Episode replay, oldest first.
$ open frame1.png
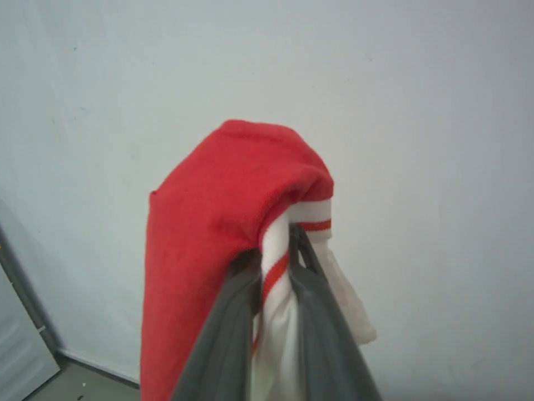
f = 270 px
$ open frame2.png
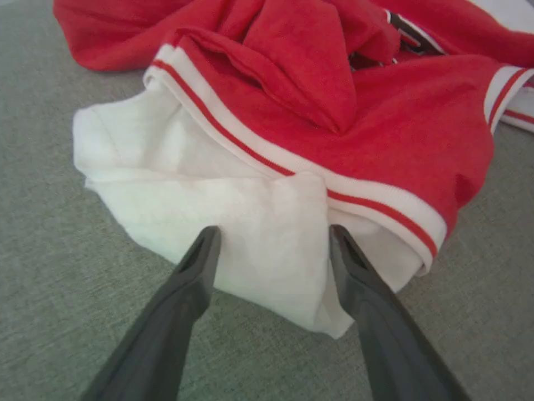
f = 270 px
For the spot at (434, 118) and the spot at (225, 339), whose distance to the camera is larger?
The spot at (434, 118) lies farther out.
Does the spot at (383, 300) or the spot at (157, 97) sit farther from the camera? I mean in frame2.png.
It's the spot at (157, 97).
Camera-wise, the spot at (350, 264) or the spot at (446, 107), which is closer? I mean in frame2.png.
Closer: the spot at (350, 264)
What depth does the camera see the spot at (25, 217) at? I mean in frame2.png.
It's 0.119 m away.
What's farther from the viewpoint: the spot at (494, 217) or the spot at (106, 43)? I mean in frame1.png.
The spot at (106, 43), I'd say.
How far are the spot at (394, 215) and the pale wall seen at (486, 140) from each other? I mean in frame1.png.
I'd say 0.142 m.
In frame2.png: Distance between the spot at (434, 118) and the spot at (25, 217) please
I'd say 0.191 m.
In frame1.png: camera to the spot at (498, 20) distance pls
About 0.253 m from the camera.
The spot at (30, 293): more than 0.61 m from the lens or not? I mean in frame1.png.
Yep
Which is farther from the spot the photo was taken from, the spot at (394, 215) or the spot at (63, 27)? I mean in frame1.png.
It would be the spot at (63, 27).
